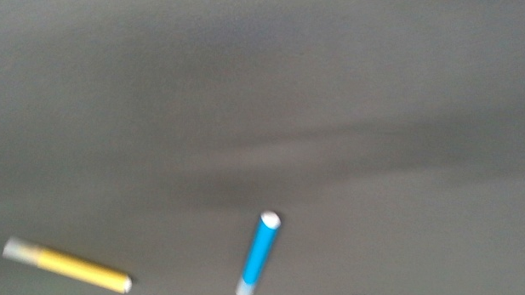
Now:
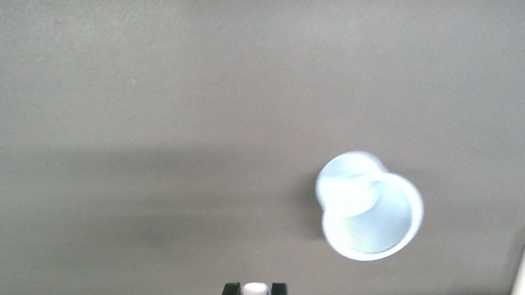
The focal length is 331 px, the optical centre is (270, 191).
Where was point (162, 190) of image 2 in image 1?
[394, 132]
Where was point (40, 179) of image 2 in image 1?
[194, 141]
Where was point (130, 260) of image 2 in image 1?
[329, 234]
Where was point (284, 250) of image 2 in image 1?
out of view
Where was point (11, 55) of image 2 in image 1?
out of view
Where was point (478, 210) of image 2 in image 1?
out of view
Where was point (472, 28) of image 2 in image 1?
out of view
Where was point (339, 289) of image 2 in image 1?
out of view
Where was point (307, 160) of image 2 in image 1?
out of view
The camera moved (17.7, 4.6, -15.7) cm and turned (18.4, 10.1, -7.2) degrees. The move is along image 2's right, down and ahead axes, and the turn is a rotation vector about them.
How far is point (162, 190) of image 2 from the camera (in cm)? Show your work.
Same point in image 1: (394, 132)
Lens distortion: small
With the camera's turn undone = (394, 132) rotated by (-18.4, -10.1, 7.2) degrees = (330, 251)
Shift in x = 330 - 162 = 168 px
Pixels from centre = 330 - 270 = 60 px
Depth = (focal length * move right - pixels from centre * move ahead) / shift = (331 * 17.7 - 60 * (-15.7)) / 168 = (5858.7 - (-942)) / 168 = 6800.7 / 168 = 40.5 cm
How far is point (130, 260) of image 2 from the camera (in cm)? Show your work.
Same point in image 1: (329, 234)
Lens distortion: small
With the camera's turn undone = (329, 234) rotated by (-18.4, -10.1, 7.2) degrees = (259, 354)
Shift in x = 259 - 130 = 129 px
Pixels from centre = 259 - 270 = -11 px
Depth = (focal length * move right - pixels from centre * move ahead) / shift = (331 * 17.7 - (-11) * (-15.7)) / 129 = (5858.7 - 172.7) / 129 = 5686 / 129 = 44.1 cm
